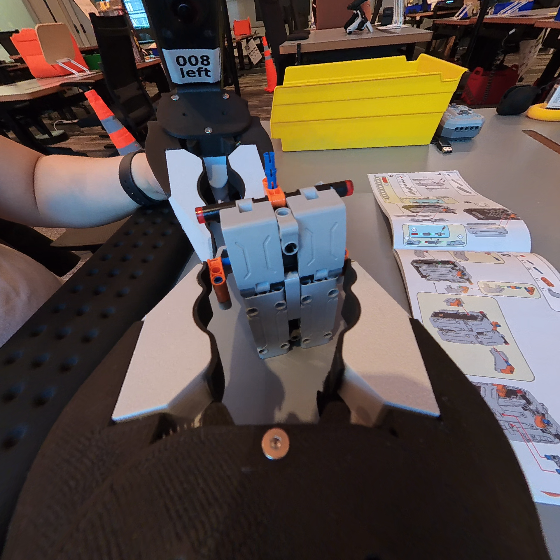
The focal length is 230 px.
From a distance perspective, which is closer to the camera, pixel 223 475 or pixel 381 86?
pixel 223 475

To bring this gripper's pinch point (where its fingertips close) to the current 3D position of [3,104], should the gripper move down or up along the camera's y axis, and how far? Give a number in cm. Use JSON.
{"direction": "up", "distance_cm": 125.2}

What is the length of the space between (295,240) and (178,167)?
121 mm

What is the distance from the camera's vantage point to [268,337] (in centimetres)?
15.7

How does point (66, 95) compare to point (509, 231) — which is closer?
point (509, 231)

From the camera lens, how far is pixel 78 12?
16.306ft

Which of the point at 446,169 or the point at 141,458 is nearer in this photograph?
the point at 141,458

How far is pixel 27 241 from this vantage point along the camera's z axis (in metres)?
0.50

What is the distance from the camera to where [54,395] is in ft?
0.49

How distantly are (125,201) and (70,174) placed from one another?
0.256 ft

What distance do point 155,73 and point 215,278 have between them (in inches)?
157.86

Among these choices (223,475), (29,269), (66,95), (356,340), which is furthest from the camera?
(66,95)

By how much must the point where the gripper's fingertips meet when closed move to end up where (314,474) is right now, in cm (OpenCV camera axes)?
(0.8, 5.1, -10.7)

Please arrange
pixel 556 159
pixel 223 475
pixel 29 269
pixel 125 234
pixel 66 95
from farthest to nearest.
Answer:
pixel 66 95
pixel 556 159
pixel 29 269
pixel 125 234
pixel 223 475

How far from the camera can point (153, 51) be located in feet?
11.05

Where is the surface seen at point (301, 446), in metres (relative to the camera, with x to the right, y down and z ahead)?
(0.004, 0.035, 0.050)

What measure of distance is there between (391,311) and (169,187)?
0.16 m

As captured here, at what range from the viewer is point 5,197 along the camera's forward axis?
0.950 feet

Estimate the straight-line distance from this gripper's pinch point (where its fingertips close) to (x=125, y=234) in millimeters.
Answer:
215

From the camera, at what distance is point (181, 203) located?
6.34 inches

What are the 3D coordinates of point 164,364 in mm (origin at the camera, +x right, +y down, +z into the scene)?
(-35, 26, 72)

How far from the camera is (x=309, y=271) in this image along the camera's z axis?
0.404ft

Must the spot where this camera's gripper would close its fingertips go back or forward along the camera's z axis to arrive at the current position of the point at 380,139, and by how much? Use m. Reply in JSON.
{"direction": "forward", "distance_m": 0.266}

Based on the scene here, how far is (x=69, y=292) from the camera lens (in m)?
0.21

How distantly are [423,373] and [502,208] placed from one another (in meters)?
0.29

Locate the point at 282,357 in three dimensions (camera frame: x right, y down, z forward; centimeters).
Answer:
(0.2, 5.9, 17.7)

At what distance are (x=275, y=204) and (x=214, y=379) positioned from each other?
8.1cm
